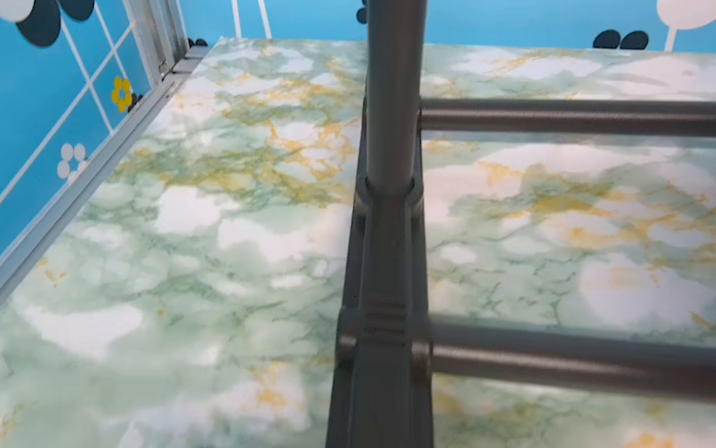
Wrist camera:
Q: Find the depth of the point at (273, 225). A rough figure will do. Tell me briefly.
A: The point at (273, 225) lies at roughly 0.26 metres from the camera.
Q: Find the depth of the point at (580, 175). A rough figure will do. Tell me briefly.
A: The point at (580, 175) lies at roughly 0.29 metres from the camera.
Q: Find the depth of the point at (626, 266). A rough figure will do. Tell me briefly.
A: The point at (626, 266) lies at roughly 0.24 metres from the camera.
